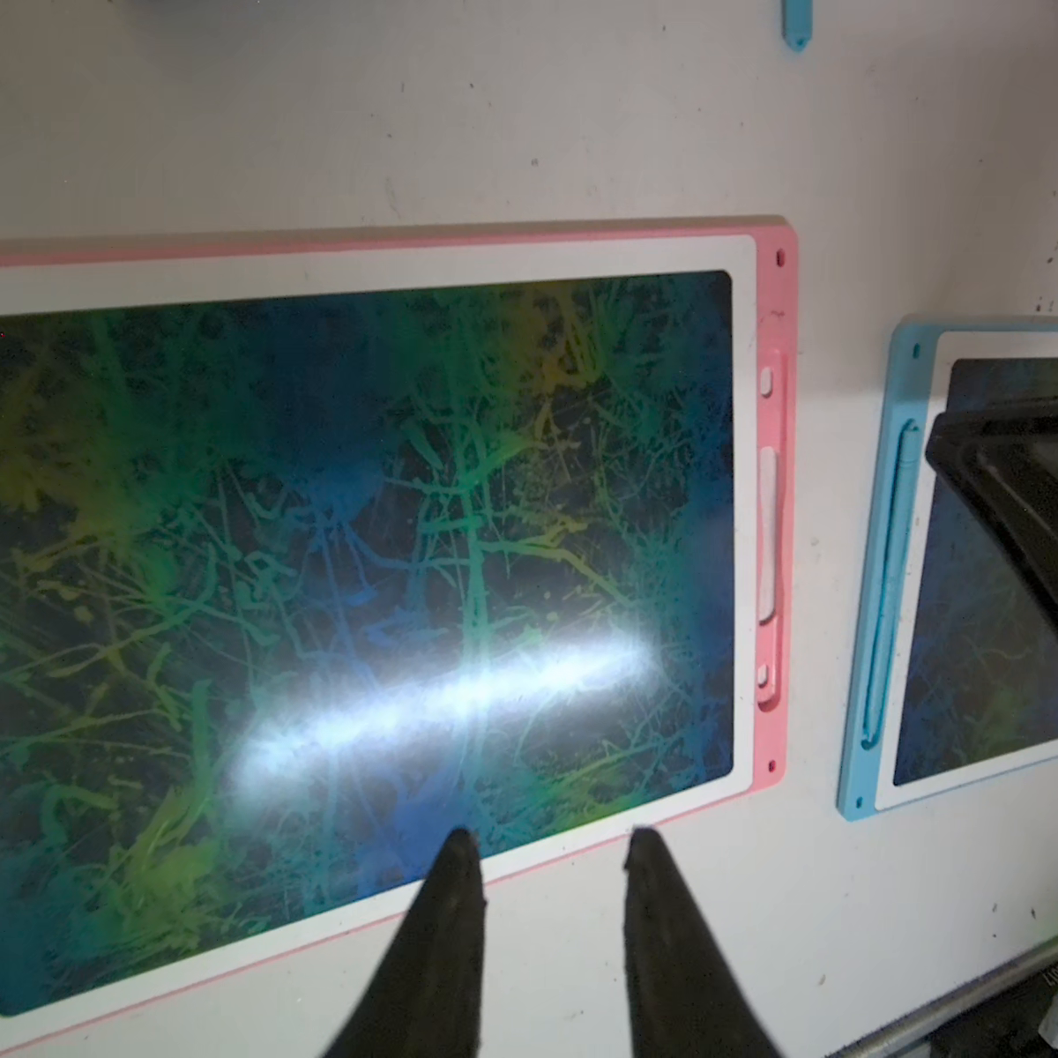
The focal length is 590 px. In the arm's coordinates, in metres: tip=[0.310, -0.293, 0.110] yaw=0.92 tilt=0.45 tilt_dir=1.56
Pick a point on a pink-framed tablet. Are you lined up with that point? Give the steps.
Pink-framed tablet: at (233, 563)
Where the gripper would land: (447, 642)
Offset right in the image ~ -0.055 m
Offset up in the image ~ 0.028 m
Image right, in the arm's axes = (cos(yaw), sin(yaw)) = (cos(0.92), sin(0.92)) = (0.606, 0.796)
Image up, in the arm's axes = (-sin(yaw), cos(yaw)) = (-0.796, 0.606)
Move = offset right * image right + offset up * image up = -0.055 * (0.606, 0.796) + 0.028 * (-0.796, 0.606) = (-0.056, -0.027) m
Goal = tip + move = (0.310, -0.293) + (-0.056, -0.027) = (0.254, -0.320) m
Distance to move = sqrt((-0.056)**2 + (-0.027)**2) = 0.062 m
Lined up (within 0.02 m)? 0.062 >= 0.02, so no
